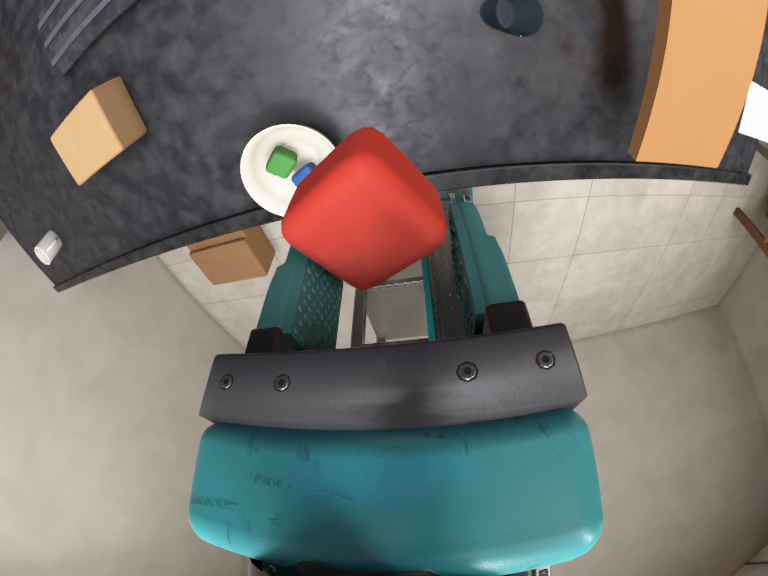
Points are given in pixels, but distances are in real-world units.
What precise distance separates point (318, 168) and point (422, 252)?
0.150 feet

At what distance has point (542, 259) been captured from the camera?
1876 mm

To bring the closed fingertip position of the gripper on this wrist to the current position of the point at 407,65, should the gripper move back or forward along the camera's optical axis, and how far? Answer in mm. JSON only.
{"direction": "forward", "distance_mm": 239}

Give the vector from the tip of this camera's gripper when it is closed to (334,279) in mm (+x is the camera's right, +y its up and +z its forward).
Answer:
(-25, -14, 4)

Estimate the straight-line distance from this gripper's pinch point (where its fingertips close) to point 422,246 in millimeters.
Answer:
36

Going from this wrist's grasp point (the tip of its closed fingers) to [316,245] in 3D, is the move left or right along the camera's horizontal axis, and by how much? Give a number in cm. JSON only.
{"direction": "left", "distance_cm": 2.5}

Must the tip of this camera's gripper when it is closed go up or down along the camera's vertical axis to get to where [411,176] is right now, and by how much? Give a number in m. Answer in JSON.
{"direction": "up", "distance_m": 0.018}

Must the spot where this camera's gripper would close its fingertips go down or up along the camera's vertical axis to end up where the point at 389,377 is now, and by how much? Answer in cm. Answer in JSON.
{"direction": "down", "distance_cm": 3.7}

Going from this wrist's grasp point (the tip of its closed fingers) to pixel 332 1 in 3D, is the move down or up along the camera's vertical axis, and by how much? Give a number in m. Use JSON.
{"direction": "up", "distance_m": 0.388}

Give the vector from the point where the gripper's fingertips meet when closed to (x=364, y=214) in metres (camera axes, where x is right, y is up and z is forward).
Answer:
(-0.008, 0.004, -0.044)

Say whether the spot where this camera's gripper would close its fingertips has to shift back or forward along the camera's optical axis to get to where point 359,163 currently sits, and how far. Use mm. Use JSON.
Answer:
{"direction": "back", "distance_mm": 53}

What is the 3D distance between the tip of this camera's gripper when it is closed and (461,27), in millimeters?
421

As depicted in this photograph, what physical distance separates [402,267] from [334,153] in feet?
0.149

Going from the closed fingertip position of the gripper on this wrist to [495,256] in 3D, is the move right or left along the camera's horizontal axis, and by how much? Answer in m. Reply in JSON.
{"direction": "right", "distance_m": 0.032}

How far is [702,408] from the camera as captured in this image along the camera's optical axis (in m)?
1.730

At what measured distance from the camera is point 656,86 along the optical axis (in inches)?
7.67

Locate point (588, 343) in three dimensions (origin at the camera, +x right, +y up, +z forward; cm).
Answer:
(216.1, -58.7, 265.9)

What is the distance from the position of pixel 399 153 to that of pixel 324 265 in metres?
0.046

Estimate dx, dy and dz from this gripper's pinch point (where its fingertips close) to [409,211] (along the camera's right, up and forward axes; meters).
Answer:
(0.005, 0.005, -0.043)

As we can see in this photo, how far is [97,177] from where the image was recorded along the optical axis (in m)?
0.461
